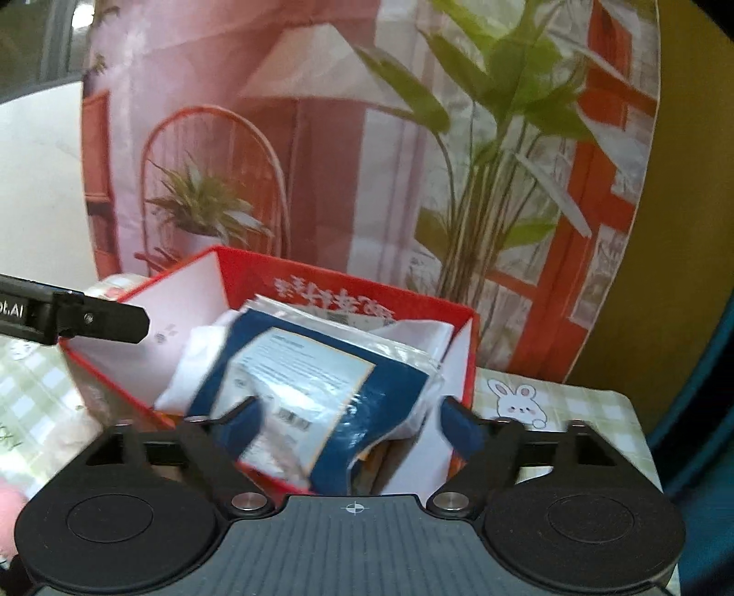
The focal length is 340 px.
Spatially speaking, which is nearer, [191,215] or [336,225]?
[336,225]

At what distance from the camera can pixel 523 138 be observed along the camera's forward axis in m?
0.342

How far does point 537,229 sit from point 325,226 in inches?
12.13

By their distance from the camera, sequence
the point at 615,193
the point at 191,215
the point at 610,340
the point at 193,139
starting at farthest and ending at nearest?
the point at 191,215, the point at 193,139, the point at 610,340, the point at 615,193

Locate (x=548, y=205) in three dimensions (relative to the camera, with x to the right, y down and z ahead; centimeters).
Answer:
(25.3, -14.6, 36.8)

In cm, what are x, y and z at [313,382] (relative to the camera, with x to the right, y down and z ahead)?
(-2.5, 4.2, 23.0)

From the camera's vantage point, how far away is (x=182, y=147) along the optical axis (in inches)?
21.09

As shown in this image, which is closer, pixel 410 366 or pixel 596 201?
pixel 410 366

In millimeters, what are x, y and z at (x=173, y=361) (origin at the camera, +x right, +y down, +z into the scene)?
(-188, 44, 330)

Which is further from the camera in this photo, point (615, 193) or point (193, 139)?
point (193, 139)

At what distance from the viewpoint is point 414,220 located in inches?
17.90

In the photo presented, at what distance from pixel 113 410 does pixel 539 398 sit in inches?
18.38

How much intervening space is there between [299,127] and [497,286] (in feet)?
1.196

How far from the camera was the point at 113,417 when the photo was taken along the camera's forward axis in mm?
201

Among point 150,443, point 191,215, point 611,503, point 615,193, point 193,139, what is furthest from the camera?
point 191,215

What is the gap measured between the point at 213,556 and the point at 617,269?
0.511m

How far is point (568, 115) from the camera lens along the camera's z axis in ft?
0.990

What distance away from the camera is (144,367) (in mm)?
293

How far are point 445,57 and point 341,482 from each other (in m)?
0.467

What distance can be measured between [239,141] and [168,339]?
357 mm

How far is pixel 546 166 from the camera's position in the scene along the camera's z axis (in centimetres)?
34.7

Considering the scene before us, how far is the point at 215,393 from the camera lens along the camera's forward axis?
9.15 inches

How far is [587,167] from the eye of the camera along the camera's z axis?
1.056 feet
